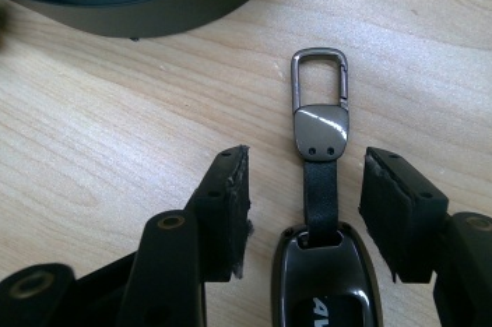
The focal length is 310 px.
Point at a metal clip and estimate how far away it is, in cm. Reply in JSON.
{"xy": [320, 119], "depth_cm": 9.8}
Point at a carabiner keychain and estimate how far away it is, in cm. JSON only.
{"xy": [324, 282], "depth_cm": 8.3}
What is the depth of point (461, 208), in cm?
12.3
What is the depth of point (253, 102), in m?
0.120
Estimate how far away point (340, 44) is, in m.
0.117
